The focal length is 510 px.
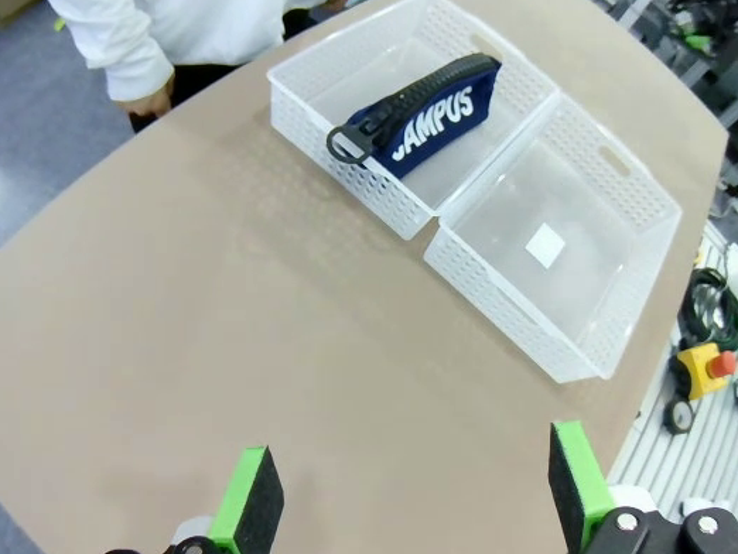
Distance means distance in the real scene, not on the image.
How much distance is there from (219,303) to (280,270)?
64 mm

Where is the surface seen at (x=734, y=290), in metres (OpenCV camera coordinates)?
(0.699, 0.016, 0.808)

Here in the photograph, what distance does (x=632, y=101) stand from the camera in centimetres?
75.7

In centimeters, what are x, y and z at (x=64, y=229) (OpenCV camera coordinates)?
(-28.4, -4.8, 42.0)

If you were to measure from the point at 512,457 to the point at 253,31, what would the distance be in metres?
0.613

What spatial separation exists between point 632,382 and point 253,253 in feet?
1.434

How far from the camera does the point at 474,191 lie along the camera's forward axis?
503mm

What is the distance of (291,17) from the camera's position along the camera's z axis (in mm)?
738

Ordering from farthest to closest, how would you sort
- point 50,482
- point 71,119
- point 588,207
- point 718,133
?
point 71,119, point 718,133, point 588,207, point 50,482

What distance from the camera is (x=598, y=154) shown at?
59.0 cm

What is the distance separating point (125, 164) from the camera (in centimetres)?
46.3

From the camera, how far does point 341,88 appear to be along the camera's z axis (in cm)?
57.0

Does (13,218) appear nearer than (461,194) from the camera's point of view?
No

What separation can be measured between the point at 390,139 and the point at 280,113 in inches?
4.52

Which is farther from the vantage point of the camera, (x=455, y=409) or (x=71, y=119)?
(x=71, y=119)

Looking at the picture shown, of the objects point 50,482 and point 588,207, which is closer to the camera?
point 50,482

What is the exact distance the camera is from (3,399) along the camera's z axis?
0.347 metres

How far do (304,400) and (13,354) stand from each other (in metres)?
0.262

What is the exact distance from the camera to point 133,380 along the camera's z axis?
38.9cm

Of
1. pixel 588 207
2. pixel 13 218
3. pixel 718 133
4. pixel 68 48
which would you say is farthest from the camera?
pixel 68 48

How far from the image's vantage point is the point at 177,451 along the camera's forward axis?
377 millimetres

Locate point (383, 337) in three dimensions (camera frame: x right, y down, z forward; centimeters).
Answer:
(1.4, 5.5, 46.6)

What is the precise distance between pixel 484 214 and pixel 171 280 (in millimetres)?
333
